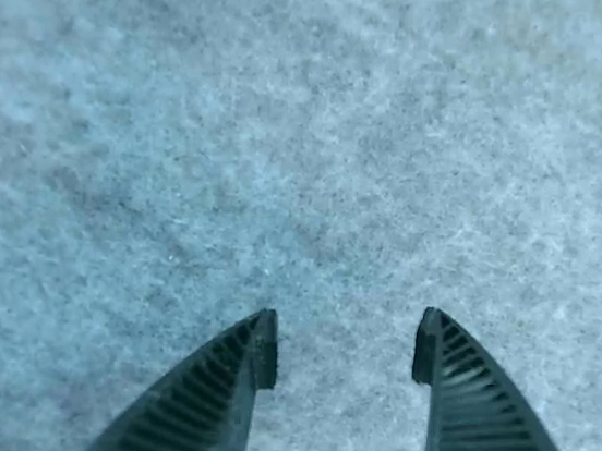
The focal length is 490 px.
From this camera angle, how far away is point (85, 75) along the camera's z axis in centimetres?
13.9

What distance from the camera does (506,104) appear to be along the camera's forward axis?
15.0 centimetres

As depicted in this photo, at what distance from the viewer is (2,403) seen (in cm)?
12.6

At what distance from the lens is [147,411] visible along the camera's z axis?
0.291 ft

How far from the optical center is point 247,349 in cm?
10.9

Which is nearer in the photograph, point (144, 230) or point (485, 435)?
point (485, 435)

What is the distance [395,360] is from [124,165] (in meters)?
0.09

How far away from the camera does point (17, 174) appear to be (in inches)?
5.27

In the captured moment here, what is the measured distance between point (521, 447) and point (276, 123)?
0.10m

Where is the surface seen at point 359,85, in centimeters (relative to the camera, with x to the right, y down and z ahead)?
(1.7, -4.2, 14.6)

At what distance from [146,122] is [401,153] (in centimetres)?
7.3

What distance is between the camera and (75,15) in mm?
141

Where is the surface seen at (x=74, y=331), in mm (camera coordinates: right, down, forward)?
(-59, 28, 130)

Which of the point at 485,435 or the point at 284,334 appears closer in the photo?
the point at 485,435

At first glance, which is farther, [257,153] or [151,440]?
[257,153]

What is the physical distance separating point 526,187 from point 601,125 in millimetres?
34

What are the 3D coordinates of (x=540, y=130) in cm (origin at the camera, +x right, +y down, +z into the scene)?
(7.4, -2.9, 15.0)

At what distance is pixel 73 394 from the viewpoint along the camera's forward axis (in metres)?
0.13

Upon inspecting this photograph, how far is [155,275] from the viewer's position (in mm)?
134

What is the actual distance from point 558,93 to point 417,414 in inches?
4.22
